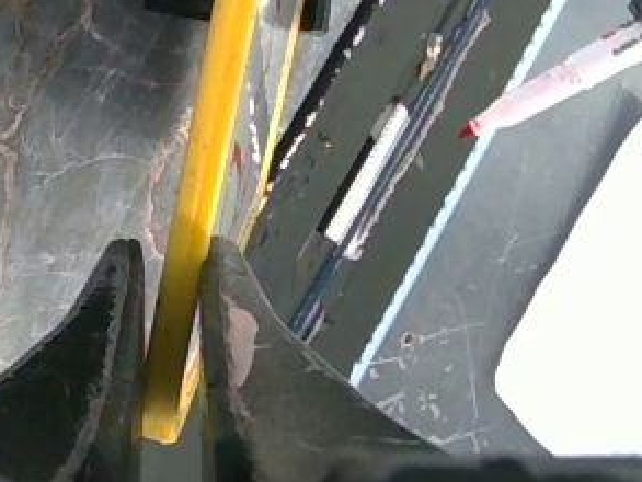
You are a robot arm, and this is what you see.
what depth is the spot at pixel [253, 349] at
Close to 4.0 inches.
What's the distance from my viewpoint to the spot at pixel [303, 277]?
Roughly 16.5 inches from the viewpoint.
Estimate the distance between the camera and the spot at pixel [93, 213].
Estimated at 12.5 inches.
Where along the depth axis is the spot at pixel [386, 154], counting from the camera?
Around 17.1 inches.
How far off is the spot at pixel [99, 334] from whoever took this picture?
It's 4.0 inches away.
